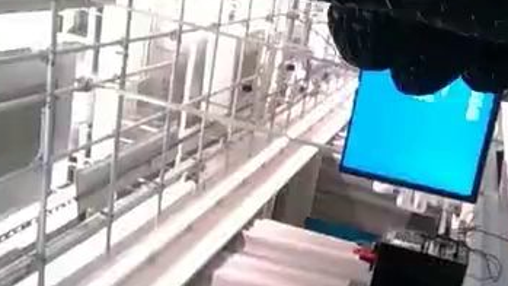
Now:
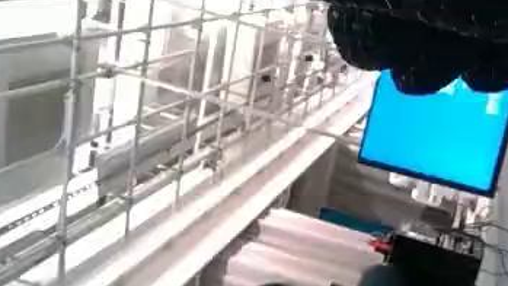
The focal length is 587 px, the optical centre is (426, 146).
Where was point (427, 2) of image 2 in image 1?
on the gripper
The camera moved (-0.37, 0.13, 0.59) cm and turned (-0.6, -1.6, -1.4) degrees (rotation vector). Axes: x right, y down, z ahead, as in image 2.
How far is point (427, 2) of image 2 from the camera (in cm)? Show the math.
Match in image 1: it moves with the camera, so can't triangulate
Depth ≈ 7.2 cm
